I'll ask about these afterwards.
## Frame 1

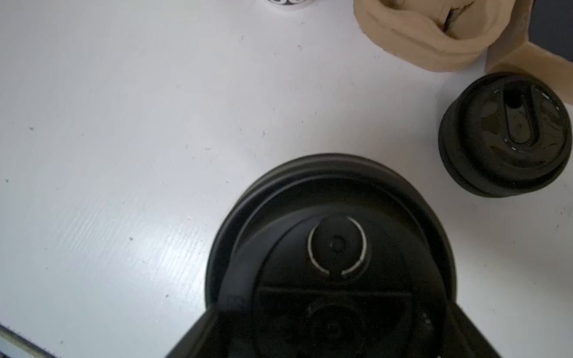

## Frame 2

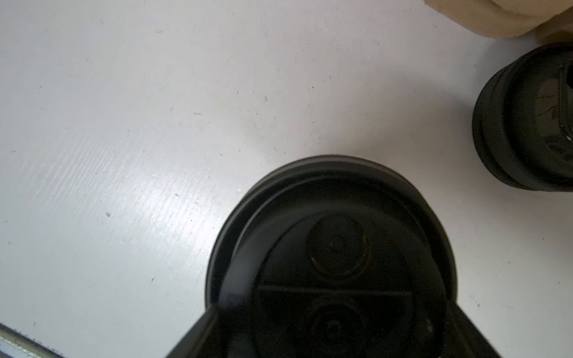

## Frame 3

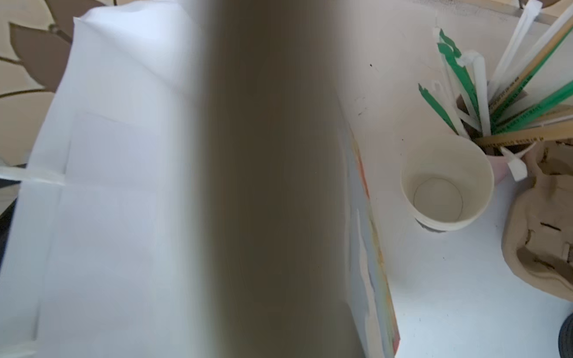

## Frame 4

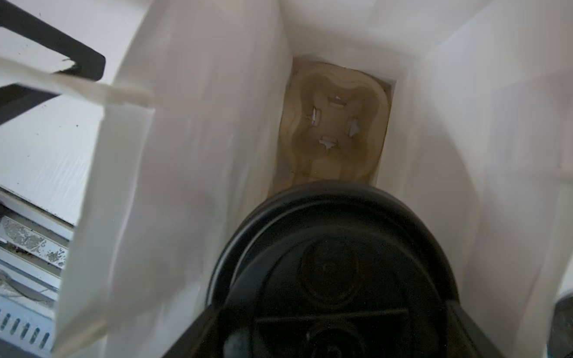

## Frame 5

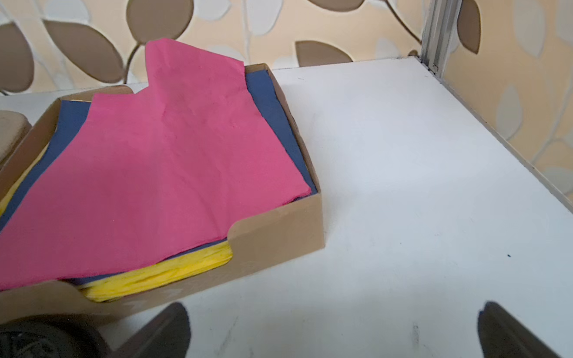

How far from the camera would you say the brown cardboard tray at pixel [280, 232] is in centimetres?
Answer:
20.2 cm
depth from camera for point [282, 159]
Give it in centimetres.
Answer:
22.4 cm
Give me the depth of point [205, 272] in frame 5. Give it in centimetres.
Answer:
20.6 cm
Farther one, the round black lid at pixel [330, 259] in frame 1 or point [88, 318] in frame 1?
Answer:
Point [88, 318] in frame 1
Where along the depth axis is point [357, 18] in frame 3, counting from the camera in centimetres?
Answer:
55.5 cm
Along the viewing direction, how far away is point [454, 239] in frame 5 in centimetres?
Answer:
22.0 cm
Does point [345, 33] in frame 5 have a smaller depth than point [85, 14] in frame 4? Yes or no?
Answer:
No
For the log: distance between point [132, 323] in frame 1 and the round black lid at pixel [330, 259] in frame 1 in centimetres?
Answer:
23.5 cm
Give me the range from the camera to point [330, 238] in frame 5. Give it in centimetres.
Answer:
23.6 cm
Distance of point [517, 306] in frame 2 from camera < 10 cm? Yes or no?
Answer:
No
